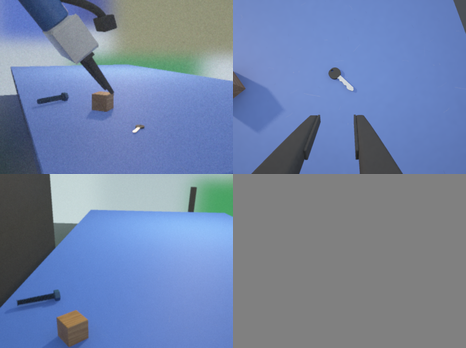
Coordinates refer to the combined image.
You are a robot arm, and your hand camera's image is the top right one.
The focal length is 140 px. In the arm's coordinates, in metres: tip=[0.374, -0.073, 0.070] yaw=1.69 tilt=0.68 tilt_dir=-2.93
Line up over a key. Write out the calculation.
Key: at (338, 76)
Spot straight below the gripper: (347, 125)
Offset right in the picture ≈ -0.013 m
Offset up in the picture ≈ 0.073 m
Picture right, in the arm's axes = (cos(yaw), sin(yaw)) = (cos(1.69), sin(1.69)) = (-0.119, 0.993)
Picture up, in the arm's axes = (-sin(yaw), cos(yaw)) = (-0.993, -0.119)
Move = offset right * picture right + offset up * picture up = -0.013 * (-0.119, 0.993) + 0.073 * (-0.993, -0.119) = (-0.071, -0.022) m
Goal = tip + move = (0.374, -0.073) + (-0.071, -0.022) = (0.303, -0.095) m
Distance to move = sqrt((-0.071)^2 + (-0.022)^2) = 0.074 m
Lined up to begin with (within 0.02 m)? 0.074 >= 0.02, so no
